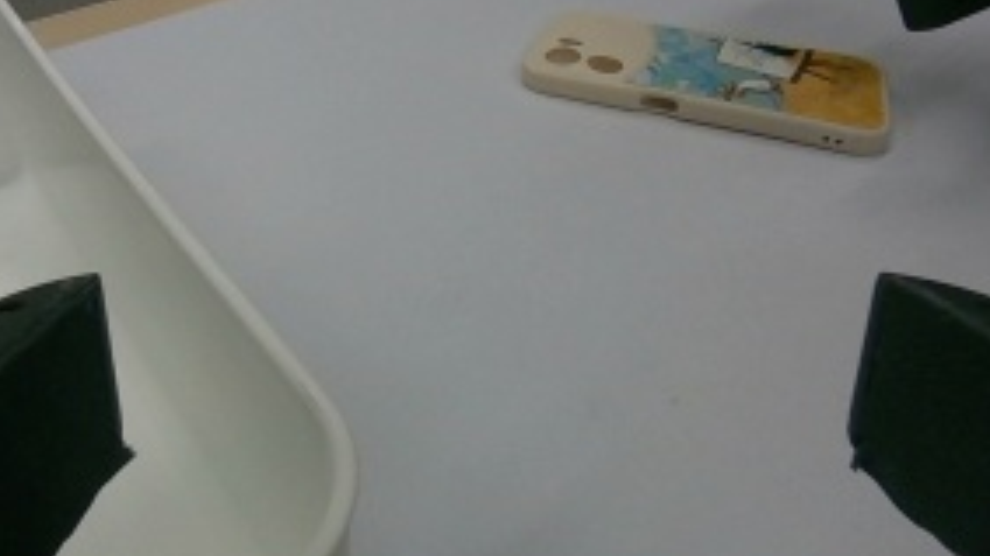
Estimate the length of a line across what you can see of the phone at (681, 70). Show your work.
Physical span ≈ 16.6 cm
Edges: (537, 42), (887, 111)
Span in pixels = √((887 - 537)² + (111 - 42)²) = 357 px
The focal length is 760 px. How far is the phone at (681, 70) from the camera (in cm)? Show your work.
Distance from the camera = focal length × physical span / span in pixels = 760 × 16.6 / 357 = 35.3 cm
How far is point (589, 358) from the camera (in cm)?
25.0
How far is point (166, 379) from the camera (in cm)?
22.7
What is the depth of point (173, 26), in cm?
43.9
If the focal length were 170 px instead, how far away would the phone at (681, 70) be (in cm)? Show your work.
Distance from the camera = focal length × physical span / span in pixels = 170 × 16.6 / 357 = 7.9 cm
